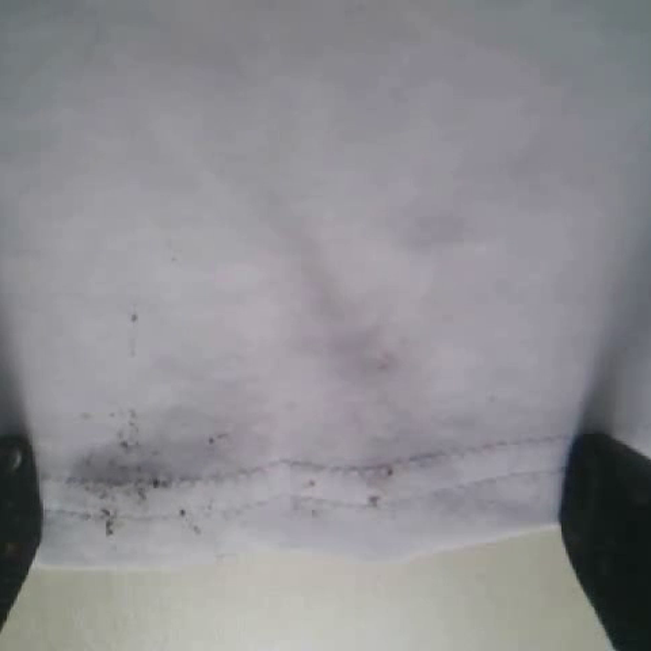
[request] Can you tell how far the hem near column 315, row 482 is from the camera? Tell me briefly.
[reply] 122 millimeters or so.
